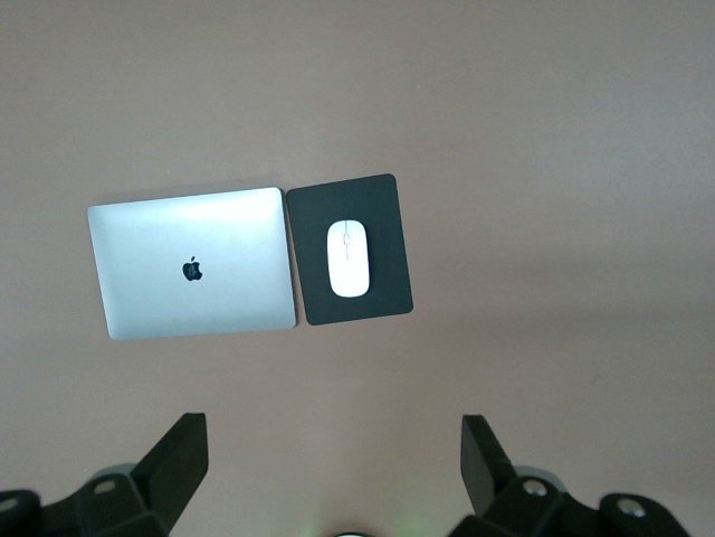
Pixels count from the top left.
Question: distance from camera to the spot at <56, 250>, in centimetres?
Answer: Somewhere near 67.3 centimetres.

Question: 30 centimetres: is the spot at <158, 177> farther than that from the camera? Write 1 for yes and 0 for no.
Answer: 1

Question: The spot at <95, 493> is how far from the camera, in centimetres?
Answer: It's roughly 10.1 centimetres from the lens.

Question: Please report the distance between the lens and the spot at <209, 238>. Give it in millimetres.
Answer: Roughly 647 millimetres from the viewpoint.

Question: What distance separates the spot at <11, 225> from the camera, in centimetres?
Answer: Close to 67.1 centimetres.

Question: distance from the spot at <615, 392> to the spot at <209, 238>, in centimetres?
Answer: approx 65.7 centimetres

